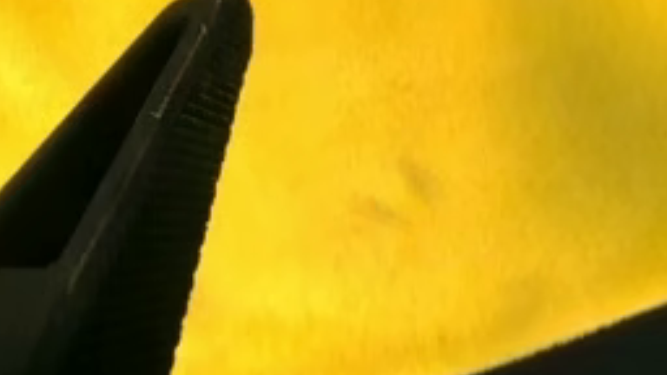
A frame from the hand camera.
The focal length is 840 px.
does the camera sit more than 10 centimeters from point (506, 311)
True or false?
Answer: true
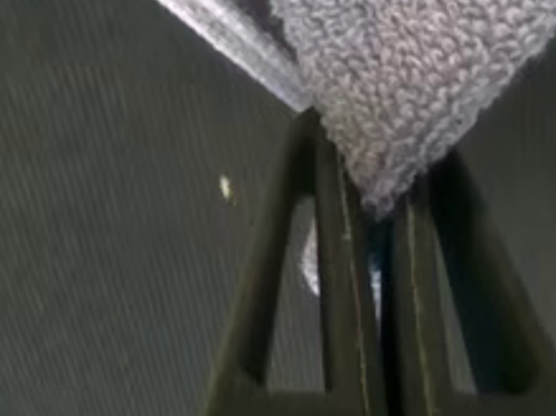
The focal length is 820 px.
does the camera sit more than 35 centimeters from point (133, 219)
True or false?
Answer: false
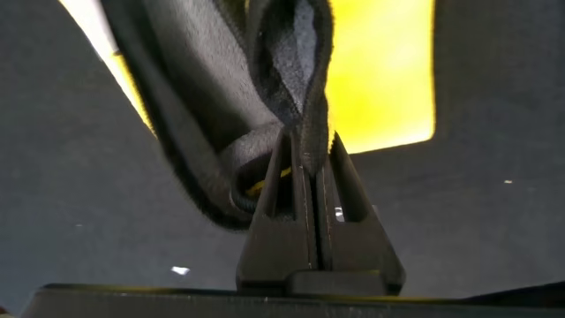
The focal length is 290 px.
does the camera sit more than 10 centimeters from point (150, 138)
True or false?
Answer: true
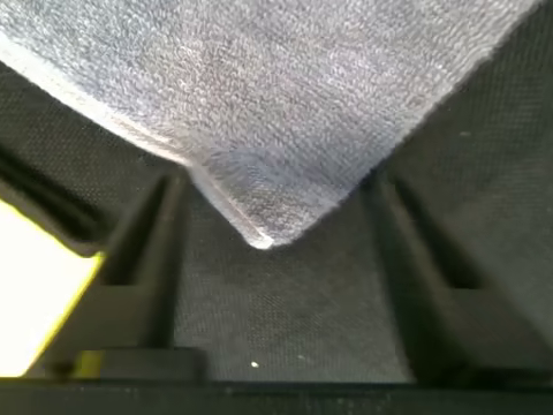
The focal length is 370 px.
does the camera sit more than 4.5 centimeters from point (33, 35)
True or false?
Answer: true
